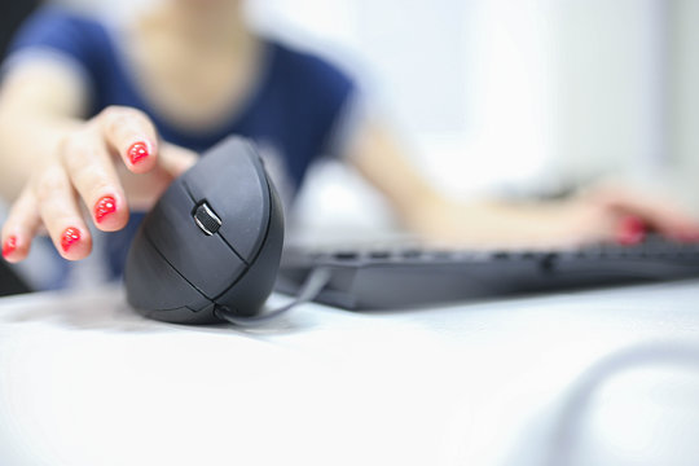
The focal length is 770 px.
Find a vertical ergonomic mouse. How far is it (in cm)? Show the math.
Pixel: (209, 241)
Endpoints: (162, 320), (258, 154)
Apparent span = √((258 - 162)² + (320 - 154)²) = 192 px
Physical span ≈ 8.5 cm
Depth = focal length · physical span / apparent span = 770 · 8.5 / 192 = 34.1 cm
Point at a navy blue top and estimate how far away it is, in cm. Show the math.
Pixel: (264, 114)
Endpoints: (11, 55), (334, 127)
Apparent span = √((334 - 11)² + (127 - 55)²) = 331 px
Physical span ≈ 39.5 cm
Depth = focal length · physical span / apparent span = 770 · 39.5 / 331 = 91.9 cm
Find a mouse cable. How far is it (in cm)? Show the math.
Pixel: (300, 298)
Endpoints: (231, 322), (329, 280)
Apparent span = √((329 - 231)² + (322 - 280)²) = 107 px
Physical span ≈ 5.4 cm
Depth = focal length · physical span / apparent span = 770 · 5.4 / 107 = 38.9 cm
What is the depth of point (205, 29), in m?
0.88
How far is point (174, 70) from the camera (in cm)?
85.4
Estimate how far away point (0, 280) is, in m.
0.82
